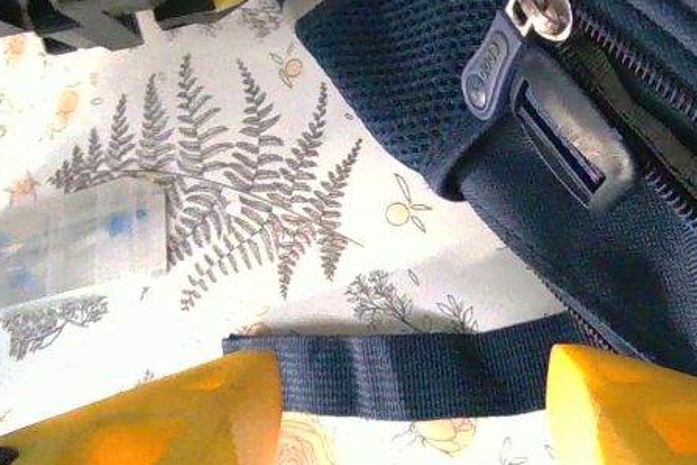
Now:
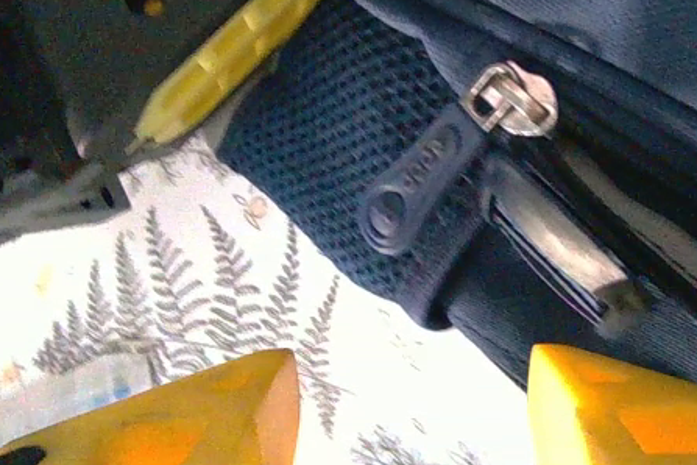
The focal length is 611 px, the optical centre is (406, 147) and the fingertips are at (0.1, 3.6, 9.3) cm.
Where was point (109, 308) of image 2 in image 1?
[132, 140]
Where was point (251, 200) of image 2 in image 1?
[288, 60]
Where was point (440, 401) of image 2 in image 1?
[438, 260]
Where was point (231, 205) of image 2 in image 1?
[267, 62]
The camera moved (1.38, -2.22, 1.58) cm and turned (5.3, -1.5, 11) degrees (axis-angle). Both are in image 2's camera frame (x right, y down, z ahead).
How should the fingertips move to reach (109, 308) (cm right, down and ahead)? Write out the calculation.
Match in image 1: (132, 140)
Lens distortion: small
Corrected for the turn = (132, 140) rotated by (-5.3, 1.5, -11) degrees = (158, 247)
Parallax in y = 247 - 308 = -61 px
Pixels from centre = 247 - 147 = 100 px
Depth = (focal length × move down - pixels from centre × move ahead) / parallax = (611 × (-2.22) - 100 × 1.58) / (-61) = (-1356.42 - 158) / (-61) = -1514.42 / (-61) = 24.8 cm
Right of the camera = (x - centre x) × depth / focal length = (109 - 406) × 24.8 / 611 = -12.1 cm
Down from the camera = (y - centre y) × depth / focal length = (308 - 147) × 24.8 / 611 = 6.5 cm
Offset = (right, down, depth) - fingertips = (-12.1, 6.5, 24.8) - (0.1, 3.6, 9.3) = (-12.2, 2.9, 15.5) cm
Would closing now pinch that exact spot? no
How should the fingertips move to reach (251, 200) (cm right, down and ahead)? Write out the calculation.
Match in image 1: (288, 60)
Lens distortion: small
Corrected for the turn = (288, 60) rotated by (-5.3, 1.5, -11) degrees = (296, 139)
Parallax in y = 139 - 200 = -61 px
Pixels from centre = 139 - 147 = -8 px
Depth = (focal length × move down - pixels from centre × move ahead) / parallax = (611 × (-2.22) - (-8) × 1.58) / (-61) = (-1356.42 - (-12.64)) / (-61) = -1343.78 / (-61) = 22.0 cm
Right of the camera = (x - centre x) × depth / focal length = (251 - 406) × 22.0 / 611 = -5.6 cm
Down from the camera = (y - centre y) × depth / focal length = (200 - 147) × 22.0 / 611 = 1.9 cm
Offset = (right, down, depth) - fingertips = (-5.6, 1.9, 22.0) - (0.1, 3.6, 9.3) = (-5.7, -1.7, 12.7) cm
Would closing now pinch that exact spot? no
